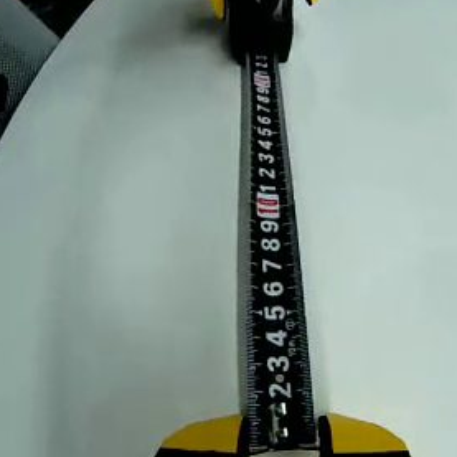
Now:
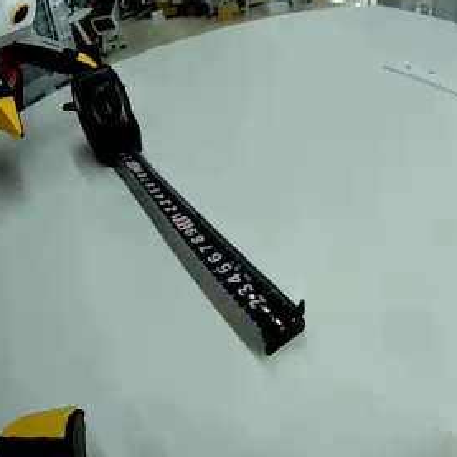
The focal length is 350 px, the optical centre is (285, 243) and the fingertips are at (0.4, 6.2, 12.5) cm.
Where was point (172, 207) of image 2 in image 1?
[270, 170]
